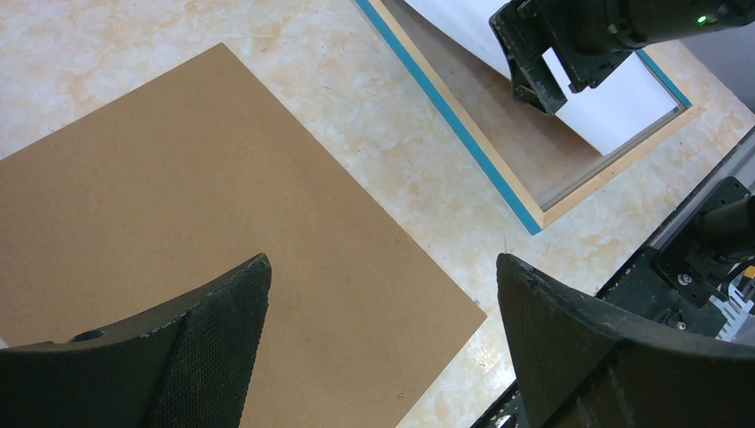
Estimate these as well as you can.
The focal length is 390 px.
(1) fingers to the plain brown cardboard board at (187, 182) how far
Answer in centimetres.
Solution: ~29.0 cm.
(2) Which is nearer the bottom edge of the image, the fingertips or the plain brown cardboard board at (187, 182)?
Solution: The fingertips.
